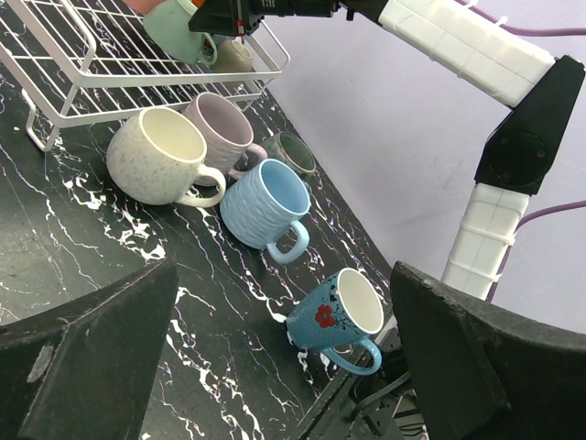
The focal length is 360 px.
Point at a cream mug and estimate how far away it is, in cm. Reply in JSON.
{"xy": [156, 156], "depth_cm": 35.1}
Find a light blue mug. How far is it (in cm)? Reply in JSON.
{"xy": [265, 203], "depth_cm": 44.7}
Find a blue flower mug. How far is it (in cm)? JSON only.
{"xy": [341, 313], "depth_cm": 39.2}
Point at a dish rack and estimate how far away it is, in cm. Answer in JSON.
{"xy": [86, 64], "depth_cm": 30.0}
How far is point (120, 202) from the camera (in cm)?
39.2
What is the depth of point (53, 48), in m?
0.301
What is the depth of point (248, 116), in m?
0.695
